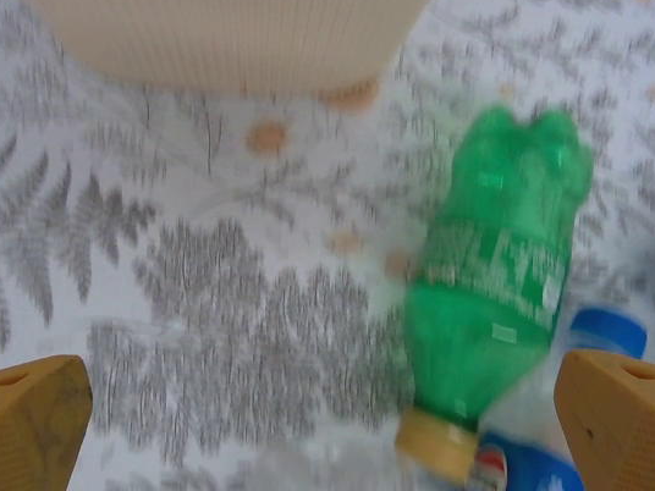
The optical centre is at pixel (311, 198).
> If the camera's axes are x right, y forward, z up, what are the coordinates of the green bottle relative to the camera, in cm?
(7.0, 18.2, -2.8)
